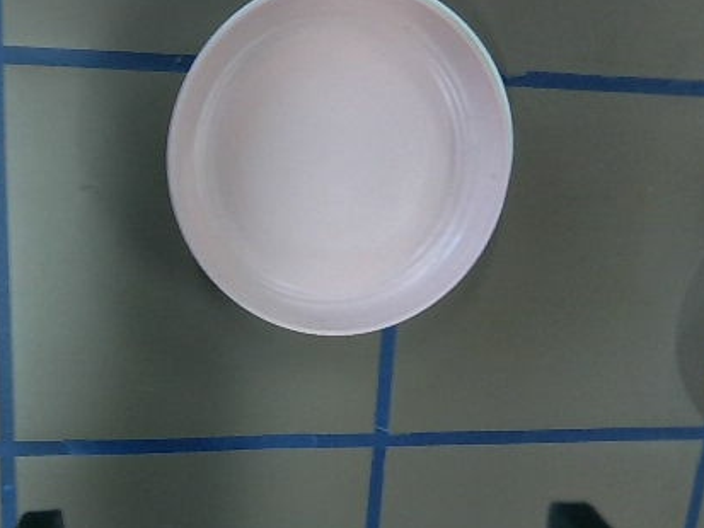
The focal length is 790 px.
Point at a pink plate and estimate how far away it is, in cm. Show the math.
Pixel: (340, 140)
Opposite edges: (173, 120), (504, 186)
Span in pixels = sqrt((504 - 173)^2 + (186 - 120)^2) = 338 px
Actual span ≈ 20.1 cm
Depth = focal length * actual span / span in pixels = 790 * 20.1 / 338 = 47.0 cm
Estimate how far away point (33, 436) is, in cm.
49.7
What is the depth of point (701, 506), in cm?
58.6
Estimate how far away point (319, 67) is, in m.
0.462
